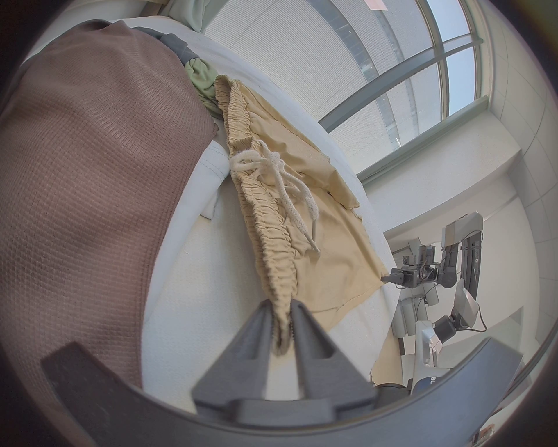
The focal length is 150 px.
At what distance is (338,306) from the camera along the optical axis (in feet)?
0.590

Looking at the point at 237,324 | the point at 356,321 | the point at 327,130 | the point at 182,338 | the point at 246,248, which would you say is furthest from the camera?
the point at 327,130

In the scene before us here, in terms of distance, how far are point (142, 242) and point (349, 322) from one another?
26.4 centimetres

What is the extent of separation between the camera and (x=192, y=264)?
0.093 metres

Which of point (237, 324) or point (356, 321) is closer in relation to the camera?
point (237, 324)

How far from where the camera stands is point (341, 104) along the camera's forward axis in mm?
1126

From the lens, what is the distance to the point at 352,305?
0.210 m

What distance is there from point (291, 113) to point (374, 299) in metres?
0.711

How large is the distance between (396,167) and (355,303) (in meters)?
2.167

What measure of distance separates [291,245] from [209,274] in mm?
63

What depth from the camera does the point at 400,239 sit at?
200.2 centimetres

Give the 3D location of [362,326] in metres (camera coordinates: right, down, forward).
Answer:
(0.152, 0.186, 0.218)

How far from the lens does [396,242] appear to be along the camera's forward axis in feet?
6.706

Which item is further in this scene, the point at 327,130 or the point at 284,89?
the point at 327,130

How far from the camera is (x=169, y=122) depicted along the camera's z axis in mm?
84

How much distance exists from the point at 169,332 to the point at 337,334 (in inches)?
7.48

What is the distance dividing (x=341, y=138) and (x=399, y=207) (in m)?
1.130

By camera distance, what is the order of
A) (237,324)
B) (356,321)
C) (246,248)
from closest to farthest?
(237,324) → (246,248) → (356,321)

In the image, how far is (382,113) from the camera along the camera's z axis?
1137mm

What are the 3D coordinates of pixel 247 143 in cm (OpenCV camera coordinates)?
(-3.0, -7.9, 13.5)

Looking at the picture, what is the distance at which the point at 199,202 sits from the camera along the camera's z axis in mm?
107

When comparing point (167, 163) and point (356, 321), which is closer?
point (167, 163)

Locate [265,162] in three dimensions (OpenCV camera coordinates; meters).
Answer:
(-0.011, -0.052, 0.122)
